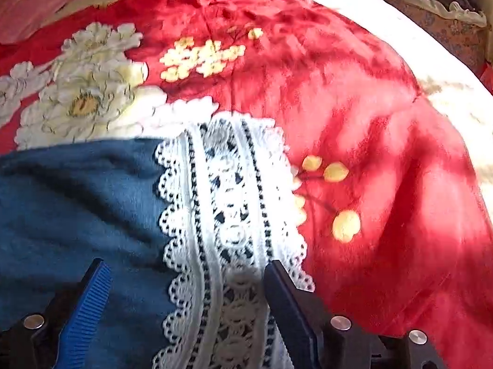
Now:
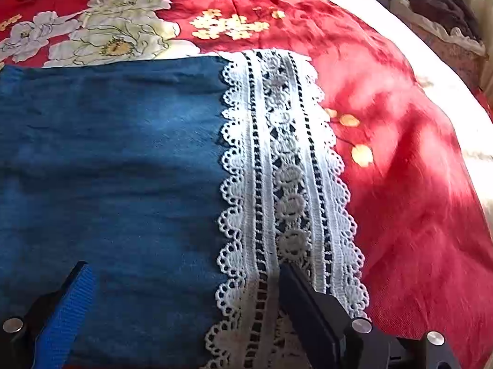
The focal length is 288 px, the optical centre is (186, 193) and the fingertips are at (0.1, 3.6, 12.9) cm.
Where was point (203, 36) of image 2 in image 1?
[172, 77]
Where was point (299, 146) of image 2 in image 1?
[251, 234]
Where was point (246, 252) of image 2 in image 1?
[181, 358]
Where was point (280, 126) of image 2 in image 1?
[229, 210]
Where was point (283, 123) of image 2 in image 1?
[232, 204]
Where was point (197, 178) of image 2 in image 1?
[143, 277]
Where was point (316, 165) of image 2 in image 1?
[272, 257]
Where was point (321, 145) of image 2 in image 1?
[279, 228]
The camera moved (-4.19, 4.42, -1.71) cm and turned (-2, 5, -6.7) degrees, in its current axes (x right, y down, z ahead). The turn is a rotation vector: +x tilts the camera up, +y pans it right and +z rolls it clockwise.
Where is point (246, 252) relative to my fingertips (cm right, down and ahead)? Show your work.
Same point in image 1: (181, 358)
Lens distortion: too large to triangulate
Estimated depth ≈ 12.4 cm
Right of the camera = (x - centre x) * depth / focal length = (246 - 186) * 12.4 / 288 = 2.6 cm
Down from the camera = (y - centre y) * depth / focal length = (252 - 193) * 12.4 / 288 = 2.5 cm
From the fingertips = (right, down, depth) - fingertips = (2.6, 2.5, 12.4) - (0.1, 3.6, 12.9) = (2.5, -1.1, -0.5) cm
If I closed now, would that point be between the fingertips? maybe
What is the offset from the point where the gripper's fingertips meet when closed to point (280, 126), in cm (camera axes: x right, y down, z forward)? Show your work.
Same point in image 1: (229, 210)
Lens distortion: small
Without the rotation = (229, 210) rotated by (2, -5, 6.7) degrees = (202, 203)
Parallax in x = 202 - 280 = -78 px
Pixels from centre = 202 - 186 = 16 px
Depth = (focal length * move right - pixels from centre * move ahead) / parallax = (288 * (-4.19) - 16 * (-1.71)) / (-78) = (-1206.72 - (-27.36)) / (-78) = -1179.36 / (-78) = 15.1 cm
Right of the camera ≈ 5.2 cm
Down from the camera ≈ -3.7 cm
From the fingertips = (right, down, depth) - fingertips = (5.2, -3.7, 15.1) - (0.1, 3.6, 12.9) = (5.1, -7.3, 2.2) cm
If I closed now, would that point be between the fingertips? no
